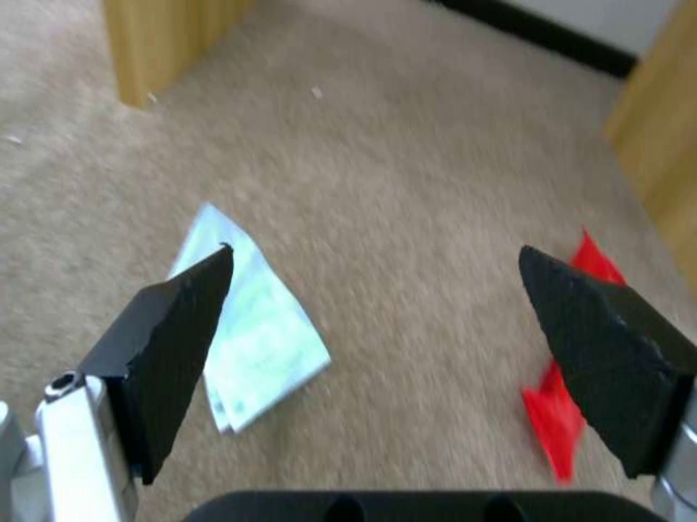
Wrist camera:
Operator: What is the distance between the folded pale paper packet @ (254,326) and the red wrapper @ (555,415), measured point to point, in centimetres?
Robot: About 23.3 centimetres apart.
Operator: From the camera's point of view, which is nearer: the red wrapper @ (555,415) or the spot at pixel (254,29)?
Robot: The red wrapper @ (555,415) is the nearer one.
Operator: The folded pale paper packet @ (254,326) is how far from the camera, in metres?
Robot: About 0.266 metres from the camera.
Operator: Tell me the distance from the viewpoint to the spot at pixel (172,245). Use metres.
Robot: Depth: 0.301 metres.
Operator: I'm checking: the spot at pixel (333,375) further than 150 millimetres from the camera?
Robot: yes
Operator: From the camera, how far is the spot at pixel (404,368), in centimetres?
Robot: About 29.8 centimetres.
